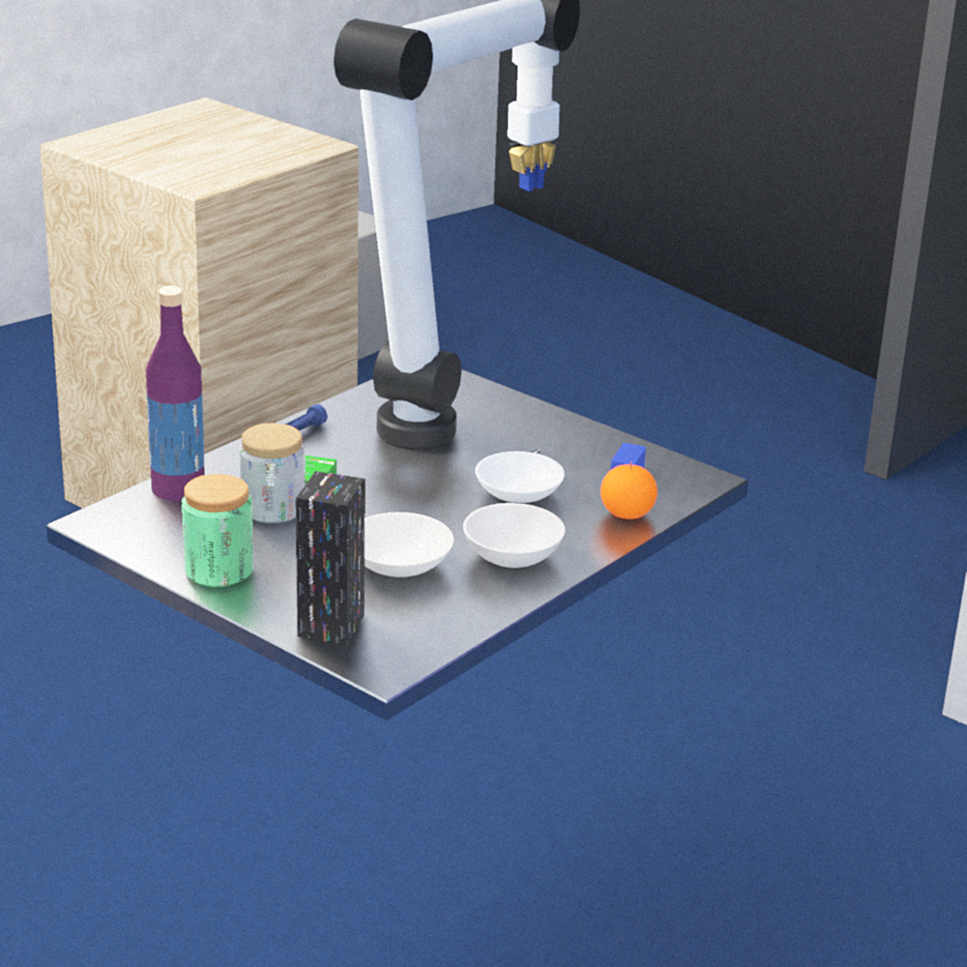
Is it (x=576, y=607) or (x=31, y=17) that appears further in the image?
(x=31, y=17)

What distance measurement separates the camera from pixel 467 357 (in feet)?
17.43

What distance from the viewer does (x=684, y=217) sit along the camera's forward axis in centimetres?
568.3

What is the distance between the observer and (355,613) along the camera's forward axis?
8.277ft

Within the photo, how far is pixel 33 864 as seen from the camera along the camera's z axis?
11.219 ft

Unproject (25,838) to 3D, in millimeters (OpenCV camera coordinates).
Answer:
(-789, 613, 3478)

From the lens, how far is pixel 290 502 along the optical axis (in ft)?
9.06

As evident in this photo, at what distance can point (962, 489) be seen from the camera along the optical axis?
4747mm

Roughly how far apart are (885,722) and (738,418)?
1.33 meters

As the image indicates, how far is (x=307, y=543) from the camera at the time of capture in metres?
2.45

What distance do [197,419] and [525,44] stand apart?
776 millimetres

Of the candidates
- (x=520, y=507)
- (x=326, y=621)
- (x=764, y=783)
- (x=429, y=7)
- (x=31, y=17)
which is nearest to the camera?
(x=326, y=621)

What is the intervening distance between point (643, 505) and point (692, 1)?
2976mm

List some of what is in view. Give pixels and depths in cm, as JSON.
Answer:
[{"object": "bowl", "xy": [404, 543], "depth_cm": 272.0}]

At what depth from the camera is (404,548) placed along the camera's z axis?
271.5 centimetres

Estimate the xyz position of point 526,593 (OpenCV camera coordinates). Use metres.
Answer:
(0.056, 0.143, 2.632)

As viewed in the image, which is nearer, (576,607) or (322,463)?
(322,463)

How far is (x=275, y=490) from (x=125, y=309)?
60.43 inches
